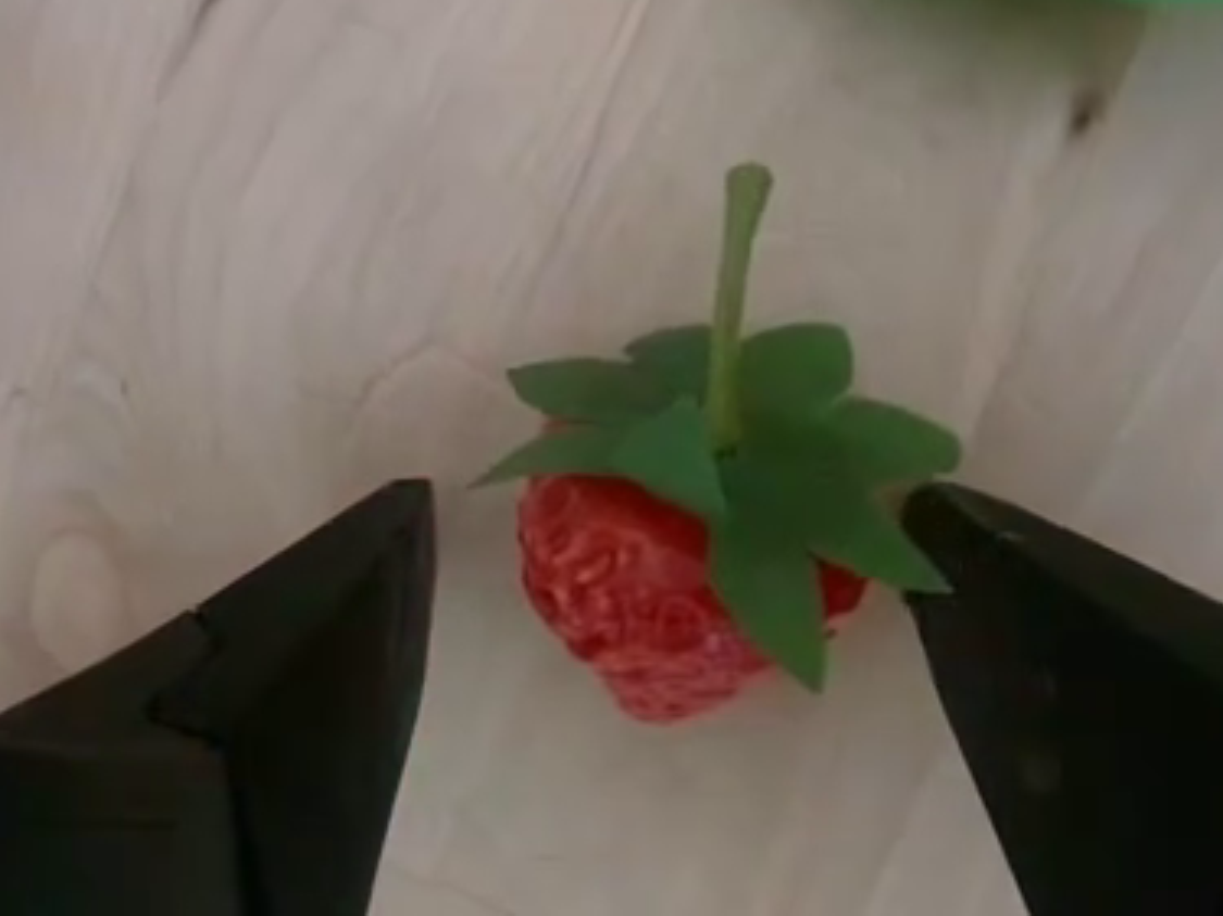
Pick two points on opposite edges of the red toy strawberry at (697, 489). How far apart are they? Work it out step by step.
Actual size ≈ 3.7 cm
Edge pixels: (542, 611), (852, 368)
Apparent size = √((852 - 542)² + (611 - 368)²) = 394 px
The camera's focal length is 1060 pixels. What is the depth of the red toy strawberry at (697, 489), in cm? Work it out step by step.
Depth = focal length · actual size / apparent size = 1060 · 3.7 / 394 = 10.0 cm
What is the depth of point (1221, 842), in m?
0.06
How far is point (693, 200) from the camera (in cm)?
10.5
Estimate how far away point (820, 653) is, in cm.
8.6
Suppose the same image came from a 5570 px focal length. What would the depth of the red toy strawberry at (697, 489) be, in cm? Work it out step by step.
Depth = focal length · actual size / apparent size = 5570 · 3.7 / 394 = 52.3 cm
